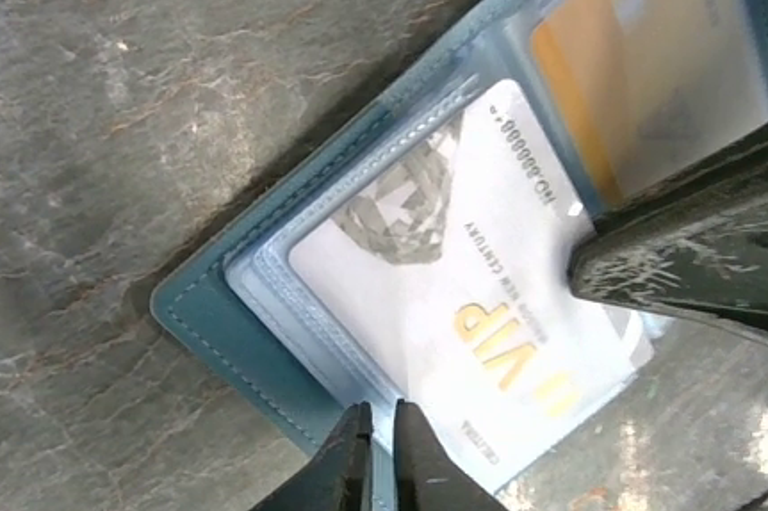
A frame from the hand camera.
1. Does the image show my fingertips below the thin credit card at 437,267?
Yes.
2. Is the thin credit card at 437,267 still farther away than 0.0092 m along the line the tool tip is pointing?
Yes.
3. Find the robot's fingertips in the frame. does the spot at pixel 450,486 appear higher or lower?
Lower.
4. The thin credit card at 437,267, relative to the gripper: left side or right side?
Right.
